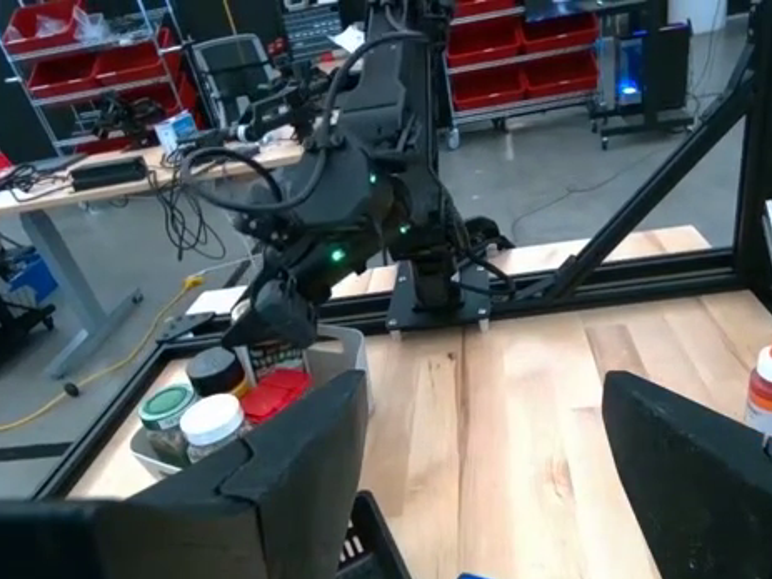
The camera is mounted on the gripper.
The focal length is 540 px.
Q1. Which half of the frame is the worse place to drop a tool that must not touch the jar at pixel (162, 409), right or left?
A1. Left.

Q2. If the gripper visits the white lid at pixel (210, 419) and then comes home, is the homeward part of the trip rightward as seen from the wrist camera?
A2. Yes.

